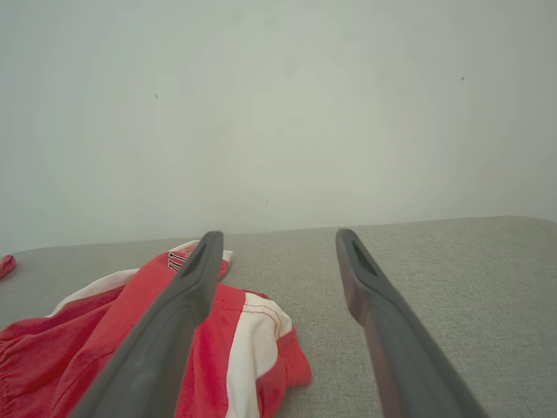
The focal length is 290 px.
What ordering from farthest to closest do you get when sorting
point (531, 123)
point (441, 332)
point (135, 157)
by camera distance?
point (135, 157), point (531, 123), point (441, 332)

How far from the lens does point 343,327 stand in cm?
25.1

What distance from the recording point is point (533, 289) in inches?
10.32

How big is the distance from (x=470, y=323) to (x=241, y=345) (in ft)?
0.663

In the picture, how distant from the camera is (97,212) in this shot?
2.374 ft

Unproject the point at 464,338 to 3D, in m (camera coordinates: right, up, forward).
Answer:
(0.157, -0.108, 0.222)

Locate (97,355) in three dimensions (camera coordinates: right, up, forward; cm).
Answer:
(-13.5, -10.9, 20.6)

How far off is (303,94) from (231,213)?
29.6 cm

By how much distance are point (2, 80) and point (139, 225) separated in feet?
1.426

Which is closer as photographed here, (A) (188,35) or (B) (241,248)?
(B) (241,248)

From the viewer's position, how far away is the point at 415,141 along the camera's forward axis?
54.6 centimetres

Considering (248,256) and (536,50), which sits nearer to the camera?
(248,256)

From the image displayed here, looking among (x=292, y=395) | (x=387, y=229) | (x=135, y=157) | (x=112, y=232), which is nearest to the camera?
(x=292, y=395)

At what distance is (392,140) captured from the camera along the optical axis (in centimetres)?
55.3

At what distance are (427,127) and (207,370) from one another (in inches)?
21.63

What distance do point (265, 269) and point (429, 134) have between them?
0.415 meters

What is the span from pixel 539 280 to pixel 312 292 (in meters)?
0.240

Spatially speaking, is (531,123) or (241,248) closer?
(241,248)

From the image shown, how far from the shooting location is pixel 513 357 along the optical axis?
19.9 cm

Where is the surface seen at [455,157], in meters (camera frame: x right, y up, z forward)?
(0.344, 0.100, 0.542)

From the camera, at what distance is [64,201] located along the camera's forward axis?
73.1cm

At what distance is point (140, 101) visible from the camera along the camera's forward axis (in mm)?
615

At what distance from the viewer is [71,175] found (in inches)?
27.62
